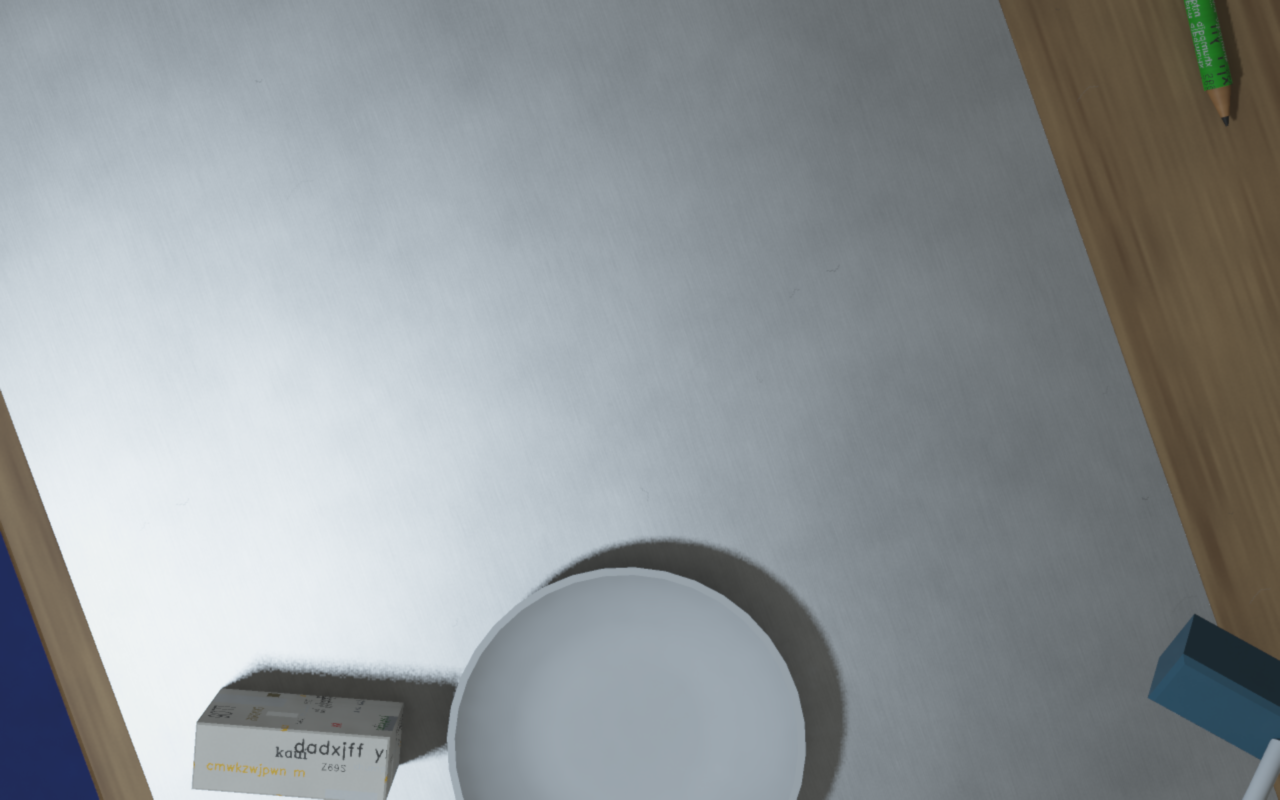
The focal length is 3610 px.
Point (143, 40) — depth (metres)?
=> Approximately 1.44 metres.
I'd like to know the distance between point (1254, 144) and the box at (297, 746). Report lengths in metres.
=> 0.45 metres or so.
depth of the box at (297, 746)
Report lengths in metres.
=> Around 1.38 metres.
